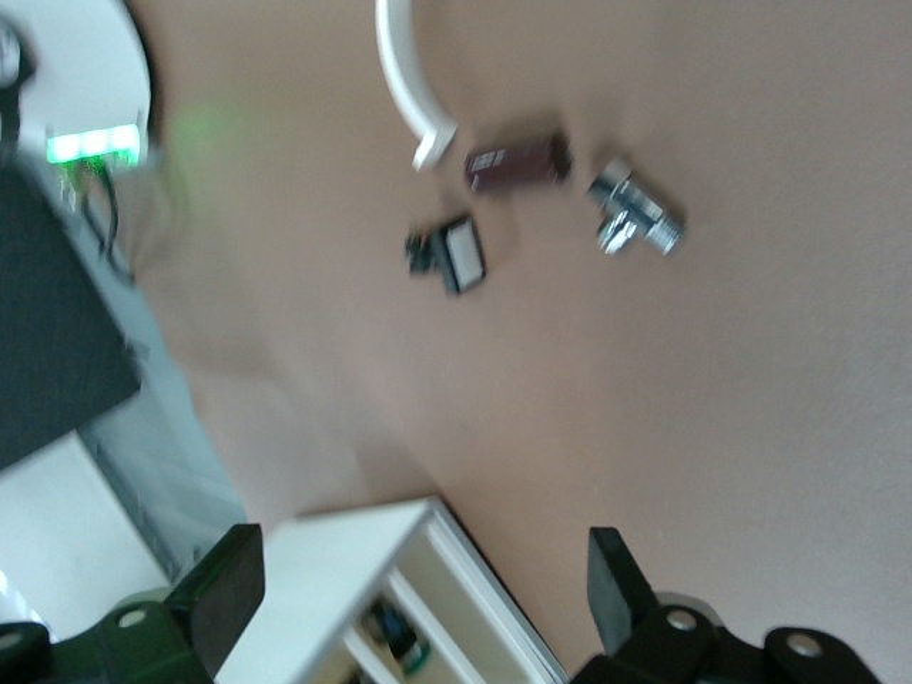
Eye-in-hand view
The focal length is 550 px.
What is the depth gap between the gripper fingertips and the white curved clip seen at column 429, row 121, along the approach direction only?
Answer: 0.208 meters along the approach axis.
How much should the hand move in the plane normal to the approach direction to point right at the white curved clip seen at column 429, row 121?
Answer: Shift 0.010 meters left and 0.191 meters up.
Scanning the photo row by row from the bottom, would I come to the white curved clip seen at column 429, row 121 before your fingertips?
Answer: No.
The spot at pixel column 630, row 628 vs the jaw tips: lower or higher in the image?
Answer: In the image, the spot at pixel column 630, row 628 appears lower than the jaw tips.
